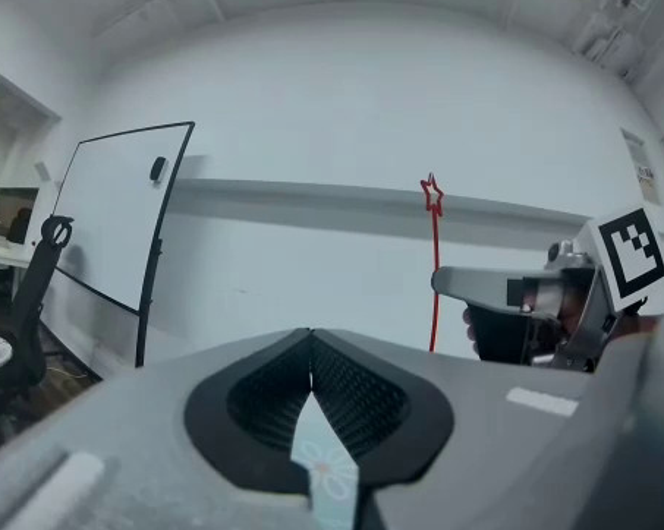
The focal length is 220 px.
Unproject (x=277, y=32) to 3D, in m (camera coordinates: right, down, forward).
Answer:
(-0.351, -1.620, 1.001)

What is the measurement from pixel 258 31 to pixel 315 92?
0.95 meters

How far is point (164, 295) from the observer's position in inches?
41.62

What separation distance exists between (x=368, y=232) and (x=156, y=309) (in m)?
1.24

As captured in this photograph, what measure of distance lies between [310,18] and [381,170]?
1.44 m

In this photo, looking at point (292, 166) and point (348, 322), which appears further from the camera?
point (348, 322)

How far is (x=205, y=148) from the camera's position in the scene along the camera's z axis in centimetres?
94.2

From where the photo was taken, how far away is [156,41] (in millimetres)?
1171

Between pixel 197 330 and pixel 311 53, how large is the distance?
172.8 cm

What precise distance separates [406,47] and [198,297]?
6.163 feet

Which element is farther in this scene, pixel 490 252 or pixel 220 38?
pixel 220 38

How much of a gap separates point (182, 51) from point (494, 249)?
105.42 inches

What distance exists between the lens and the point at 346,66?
924 mm

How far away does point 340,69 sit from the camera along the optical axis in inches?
36.43

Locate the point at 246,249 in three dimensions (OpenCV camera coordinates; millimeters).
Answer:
(-417, -68, 1038)

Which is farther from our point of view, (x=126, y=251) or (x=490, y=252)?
(x=490, y=252)

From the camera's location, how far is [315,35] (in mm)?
969

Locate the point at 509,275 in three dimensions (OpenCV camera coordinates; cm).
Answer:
(13.2, 1.3, 14.6)

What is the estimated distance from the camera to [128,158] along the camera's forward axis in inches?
31.71

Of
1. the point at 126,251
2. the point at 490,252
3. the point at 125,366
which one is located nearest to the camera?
the point at 126,251

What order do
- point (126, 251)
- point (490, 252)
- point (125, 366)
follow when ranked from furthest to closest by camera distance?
1. point (125, 366)
2. point (490, 252)
3. point (126, 251)

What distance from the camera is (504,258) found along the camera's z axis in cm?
93.1

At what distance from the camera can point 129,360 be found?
3.407 ft
